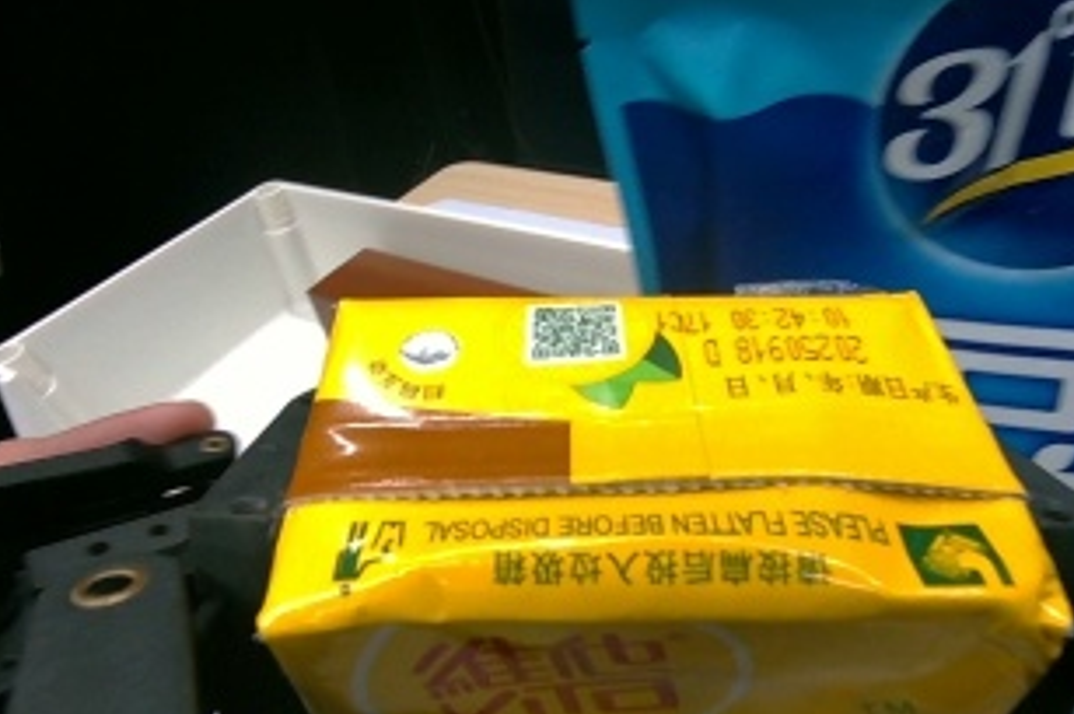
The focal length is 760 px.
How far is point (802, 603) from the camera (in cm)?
6.3
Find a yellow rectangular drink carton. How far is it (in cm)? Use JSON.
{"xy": [631, 488], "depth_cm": 7.0}
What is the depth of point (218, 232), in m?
0.443
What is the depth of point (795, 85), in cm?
14.6
